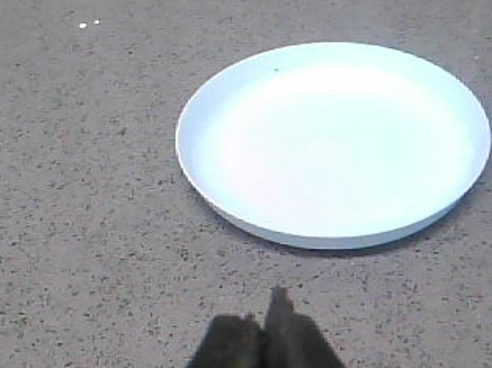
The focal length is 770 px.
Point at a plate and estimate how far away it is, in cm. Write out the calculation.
Pixel: (321, 144)
Edges: (176, 145), (489, 145)
Apparent span = 489 - 176 = 313 px
Real span ≈ 18.0 cm
Distance from the camera = focal length × real span / apparent span = 770 × 18.0 / 313 = 44.3 cm
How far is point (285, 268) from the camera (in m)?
0.40
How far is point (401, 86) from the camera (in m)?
0.50
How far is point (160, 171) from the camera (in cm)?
46.7
